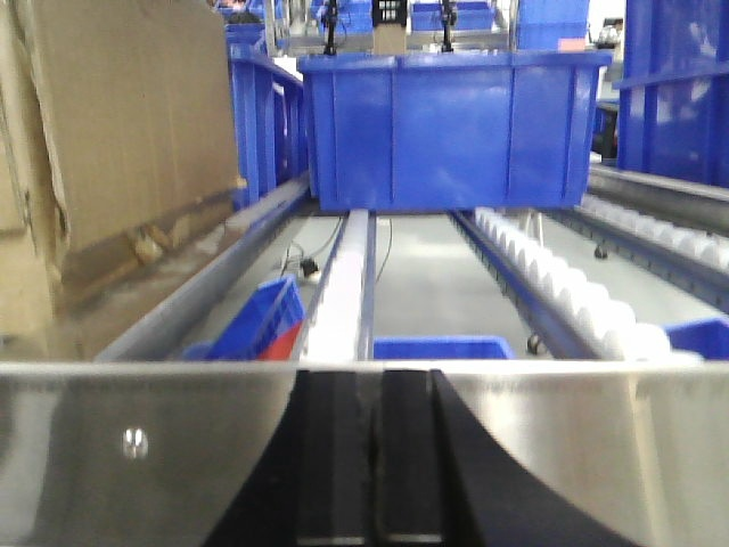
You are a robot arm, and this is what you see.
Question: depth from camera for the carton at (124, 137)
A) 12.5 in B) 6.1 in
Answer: A

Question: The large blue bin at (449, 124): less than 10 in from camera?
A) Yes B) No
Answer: B

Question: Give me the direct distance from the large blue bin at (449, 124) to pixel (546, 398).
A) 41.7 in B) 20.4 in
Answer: B

